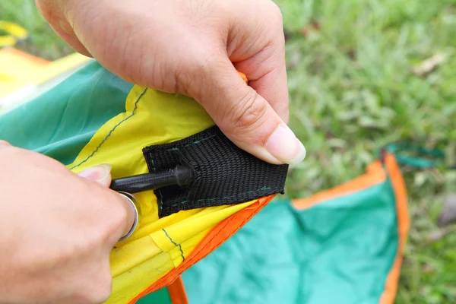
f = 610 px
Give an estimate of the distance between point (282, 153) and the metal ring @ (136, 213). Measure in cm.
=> around 7.4cm
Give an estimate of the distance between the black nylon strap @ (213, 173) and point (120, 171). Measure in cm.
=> around 4.6cm
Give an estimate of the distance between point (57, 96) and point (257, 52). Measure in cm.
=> around 12.9cm
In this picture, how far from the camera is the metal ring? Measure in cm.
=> around 27.8cm
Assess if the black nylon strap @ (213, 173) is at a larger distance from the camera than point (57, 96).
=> no
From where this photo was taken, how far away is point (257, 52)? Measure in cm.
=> around 29.5cm
